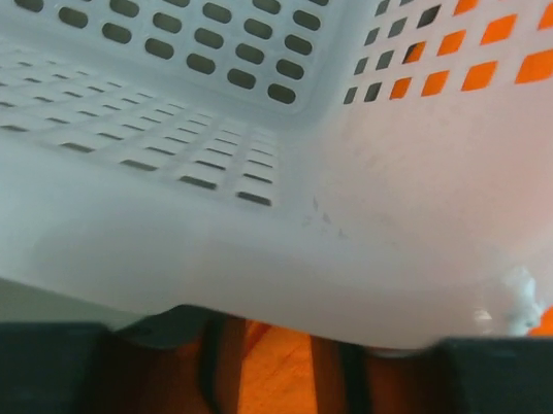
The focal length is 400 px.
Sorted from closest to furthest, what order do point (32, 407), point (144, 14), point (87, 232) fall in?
point (32, 407)
point (87, 232)
point (144, 14)

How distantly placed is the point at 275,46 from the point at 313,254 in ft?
0.375

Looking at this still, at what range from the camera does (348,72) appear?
0.524 feet

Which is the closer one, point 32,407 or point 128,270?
point 32,407

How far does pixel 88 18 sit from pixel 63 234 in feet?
0.377

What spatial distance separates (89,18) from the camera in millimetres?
149

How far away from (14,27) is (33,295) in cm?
10.1

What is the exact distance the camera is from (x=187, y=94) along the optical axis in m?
0.159

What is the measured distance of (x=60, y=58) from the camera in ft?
0.490

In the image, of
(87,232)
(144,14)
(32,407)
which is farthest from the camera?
(144,14)

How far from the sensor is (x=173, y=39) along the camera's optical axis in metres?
0.156

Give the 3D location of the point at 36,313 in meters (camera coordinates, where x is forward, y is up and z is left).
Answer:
(0.159, -0.043, 0.096)

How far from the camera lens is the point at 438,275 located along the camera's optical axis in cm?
7.2

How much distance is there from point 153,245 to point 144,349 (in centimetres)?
3.1

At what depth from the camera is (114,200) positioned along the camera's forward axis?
70 millimetres

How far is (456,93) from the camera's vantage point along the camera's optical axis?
10.7 cm

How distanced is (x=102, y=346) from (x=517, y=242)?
0.072 meters

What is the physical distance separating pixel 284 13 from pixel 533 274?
13.1 centimetres

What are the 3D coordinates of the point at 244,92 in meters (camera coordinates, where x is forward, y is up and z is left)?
(0.161, 0.046, 0.013)

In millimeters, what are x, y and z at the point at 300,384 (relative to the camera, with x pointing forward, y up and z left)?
(161, -71, -10)

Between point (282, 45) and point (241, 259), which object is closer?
point (241, 259)

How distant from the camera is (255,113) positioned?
0.531 feet
